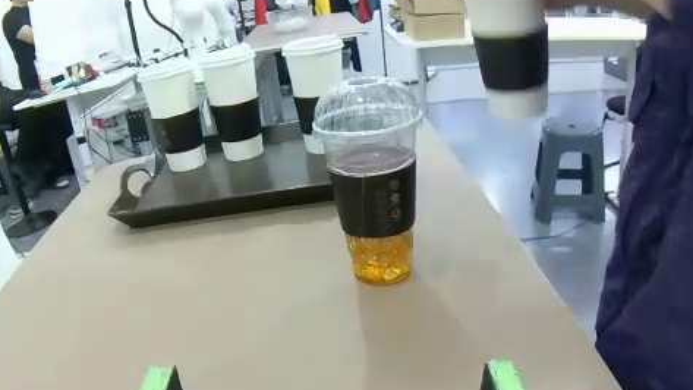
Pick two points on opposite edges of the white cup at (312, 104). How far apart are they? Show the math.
Actual span ~ 17.2 cm
Endpoints: (312, 37), (312, 153)
Apparent span = 153 - 37 = 116 px
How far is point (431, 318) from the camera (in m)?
0.425
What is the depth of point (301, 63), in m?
0.709
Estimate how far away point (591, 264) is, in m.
1.951
